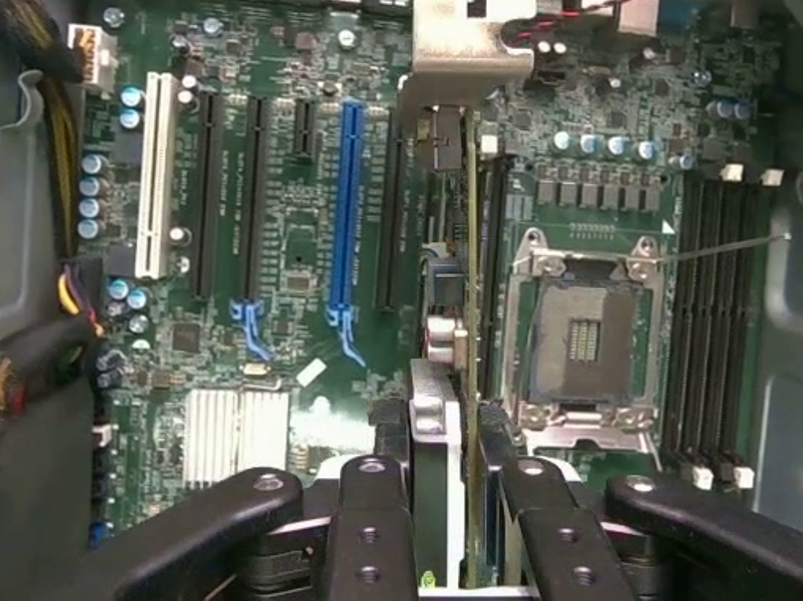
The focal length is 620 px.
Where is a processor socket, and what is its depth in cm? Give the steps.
Location: (589, 335)
Opposite edges: (576, 446), (586, 248)
Apparent size = √((586 - 576)² + (446 - 248)²) = 198 px
True size ≈ 9.1 cm
Depth = focal length · true size / apparent size = 620 · 9.1 / 198 = 28.5 cm
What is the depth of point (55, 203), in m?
0.26
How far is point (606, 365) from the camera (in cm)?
29.3
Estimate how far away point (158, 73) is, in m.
0.27
